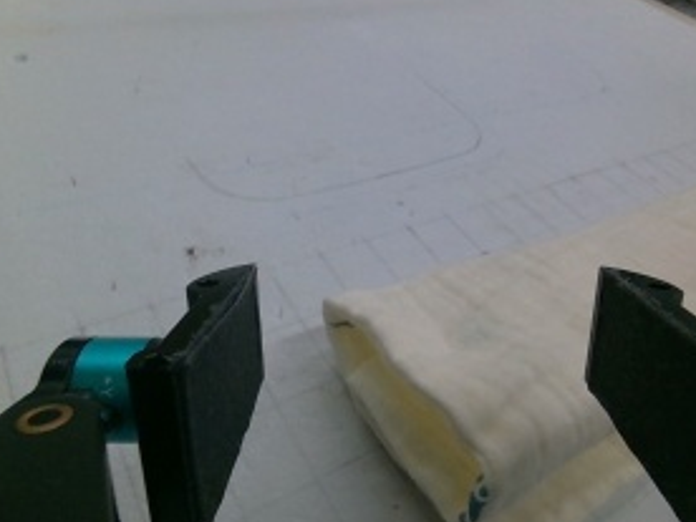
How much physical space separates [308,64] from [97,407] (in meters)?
0.267

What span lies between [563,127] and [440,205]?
4.55 inches

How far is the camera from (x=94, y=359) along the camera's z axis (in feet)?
0.258

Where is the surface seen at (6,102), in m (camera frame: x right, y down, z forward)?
(-0.144, -0.067, 0.239)

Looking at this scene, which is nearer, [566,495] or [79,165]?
[566,495]

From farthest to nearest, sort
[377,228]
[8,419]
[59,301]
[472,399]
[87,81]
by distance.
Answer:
[87,81] > [377,228] > [59,301] > [472,399] > [8,419]

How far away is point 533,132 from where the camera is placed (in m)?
0.286

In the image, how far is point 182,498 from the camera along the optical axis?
7.0 cm

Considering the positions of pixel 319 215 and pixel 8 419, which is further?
pixel 319 215

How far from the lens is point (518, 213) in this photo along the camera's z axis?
23.2 cm

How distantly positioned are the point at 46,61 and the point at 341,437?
0.233 m

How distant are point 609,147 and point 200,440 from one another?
0.279 meters

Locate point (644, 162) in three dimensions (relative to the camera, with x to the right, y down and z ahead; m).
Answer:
(0.156, -0.052, 0.281)

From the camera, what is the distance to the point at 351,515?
0.133m

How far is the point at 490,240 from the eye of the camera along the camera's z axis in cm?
21.7

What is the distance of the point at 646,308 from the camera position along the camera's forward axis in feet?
0.274

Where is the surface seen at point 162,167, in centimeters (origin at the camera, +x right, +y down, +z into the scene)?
(-7.3, -3.7, 22.1)

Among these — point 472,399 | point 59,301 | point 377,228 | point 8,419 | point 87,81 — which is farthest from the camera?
point 87,81

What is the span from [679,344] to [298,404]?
0.337 ft

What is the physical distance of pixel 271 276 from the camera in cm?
18.6

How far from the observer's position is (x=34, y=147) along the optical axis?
0.719ft

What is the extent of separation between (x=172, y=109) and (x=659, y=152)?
252mm
